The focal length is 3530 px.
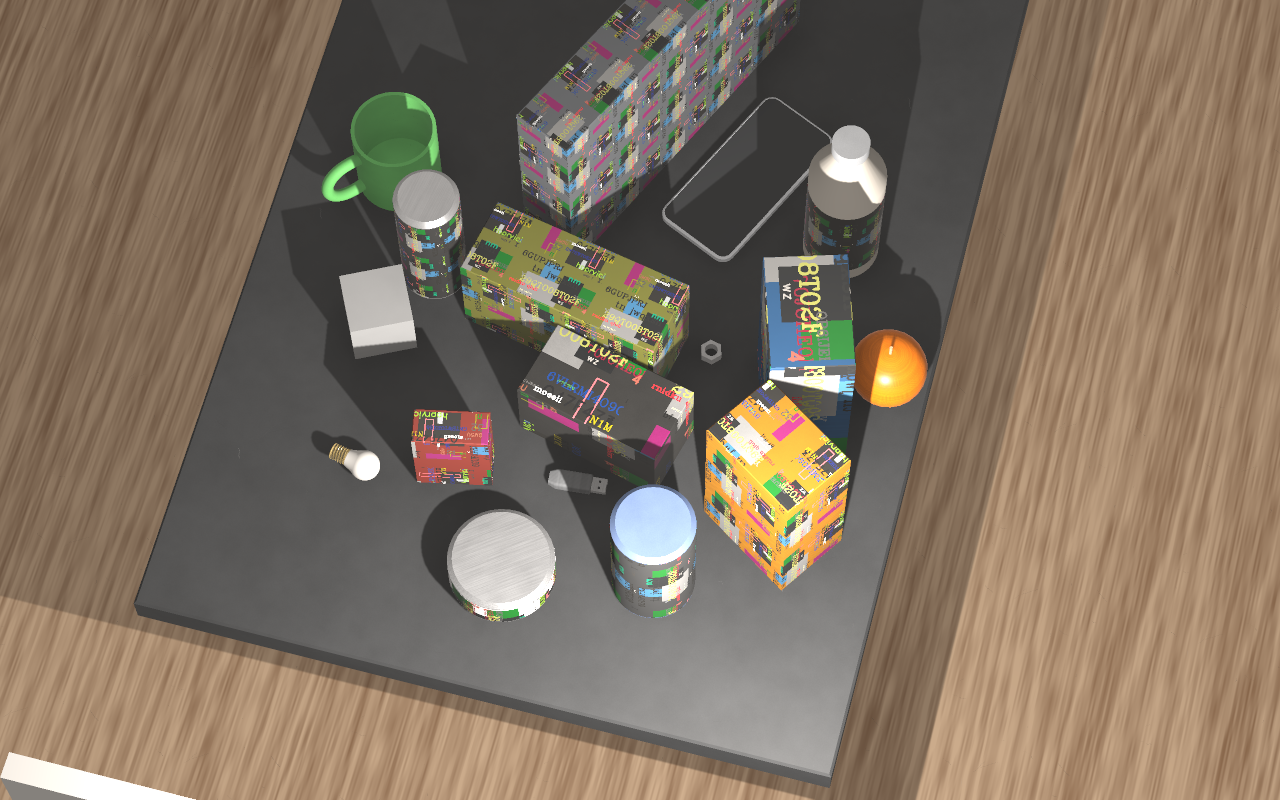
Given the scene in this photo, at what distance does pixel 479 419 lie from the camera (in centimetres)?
276.2

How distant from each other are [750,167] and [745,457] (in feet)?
1.19

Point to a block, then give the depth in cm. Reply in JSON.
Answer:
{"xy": [378, 311], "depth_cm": 283.5}

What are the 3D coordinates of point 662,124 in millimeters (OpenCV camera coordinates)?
(18, -224, 2874)

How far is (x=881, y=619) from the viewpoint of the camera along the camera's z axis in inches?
141.94

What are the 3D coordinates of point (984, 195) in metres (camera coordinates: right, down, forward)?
(0.371, -0.220, 3.805)

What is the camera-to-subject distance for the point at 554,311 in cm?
279.1

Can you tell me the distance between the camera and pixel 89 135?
3.84 metres

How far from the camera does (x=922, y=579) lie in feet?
11.89

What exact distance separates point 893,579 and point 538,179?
95.0 cm

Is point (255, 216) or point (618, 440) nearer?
point (618, 440)

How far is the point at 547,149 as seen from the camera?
9.026 ft

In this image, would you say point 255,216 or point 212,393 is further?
point 255,216

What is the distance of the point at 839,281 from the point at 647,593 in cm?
28.3

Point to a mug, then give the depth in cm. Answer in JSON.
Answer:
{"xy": [386, 148], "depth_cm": 295.0}

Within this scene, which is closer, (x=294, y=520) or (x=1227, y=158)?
(x=294, y=520)

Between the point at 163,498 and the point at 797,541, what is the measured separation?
112.8 centimetres

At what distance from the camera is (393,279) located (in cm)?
284.7

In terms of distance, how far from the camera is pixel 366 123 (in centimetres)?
290.7
